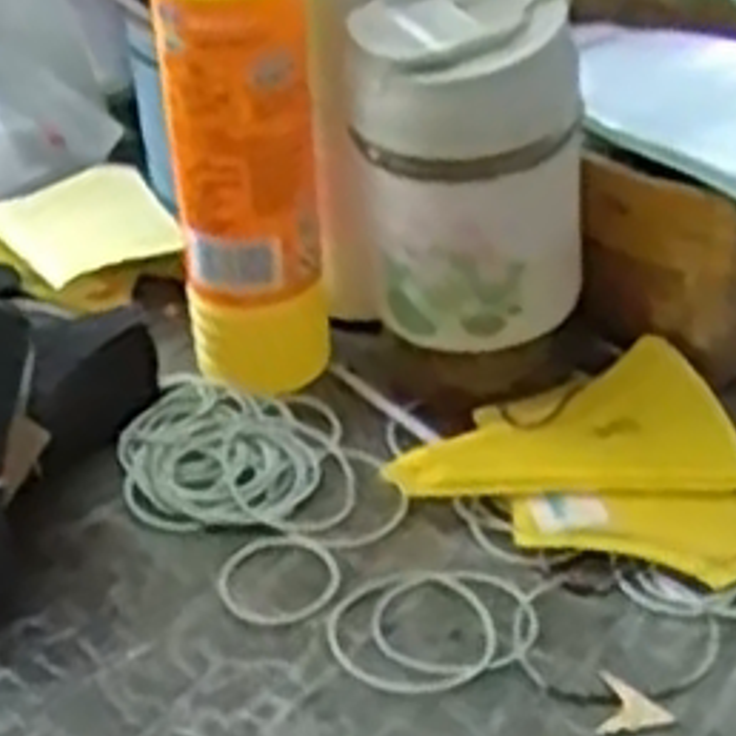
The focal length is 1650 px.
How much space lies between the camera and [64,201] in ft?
2.48

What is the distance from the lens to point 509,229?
23.04 inches

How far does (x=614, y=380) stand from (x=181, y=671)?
20.0 centimetres

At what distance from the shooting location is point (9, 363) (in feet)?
1.82

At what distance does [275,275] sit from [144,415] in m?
0.07

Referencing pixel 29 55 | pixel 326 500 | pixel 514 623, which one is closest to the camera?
pixel 514 623

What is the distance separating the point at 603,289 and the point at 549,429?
6.6 cm

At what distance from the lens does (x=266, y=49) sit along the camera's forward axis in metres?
0.57

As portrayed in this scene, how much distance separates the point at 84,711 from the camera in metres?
0.53

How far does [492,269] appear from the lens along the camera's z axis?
0.59 meters

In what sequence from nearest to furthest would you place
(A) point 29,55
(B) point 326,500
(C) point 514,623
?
(C) point 514,623, (B) point 326,500, (A) point 29,55

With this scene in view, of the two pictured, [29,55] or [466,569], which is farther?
[29,55]

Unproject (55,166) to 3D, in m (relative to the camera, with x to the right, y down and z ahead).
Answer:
(-0.146, -0.094, 0.767)

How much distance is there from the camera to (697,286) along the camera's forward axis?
622 mm

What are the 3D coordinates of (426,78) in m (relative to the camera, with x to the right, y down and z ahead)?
(0.019, -0.096, 0.547)

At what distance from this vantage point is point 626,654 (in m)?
0.54

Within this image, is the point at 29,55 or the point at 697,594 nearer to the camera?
the point at 697,594

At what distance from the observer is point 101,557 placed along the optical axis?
0.59 meters

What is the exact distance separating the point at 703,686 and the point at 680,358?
0.500ft

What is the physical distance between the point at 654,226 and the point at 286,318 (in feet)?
0.48

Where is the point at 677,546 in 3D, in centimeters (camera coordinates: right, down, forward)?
(10.4, 6.0, 56.5)

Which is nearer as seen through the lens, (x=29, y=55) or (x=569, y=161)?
(x=569, y=161)

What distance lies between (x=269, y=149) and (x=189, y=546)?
145 millimetres
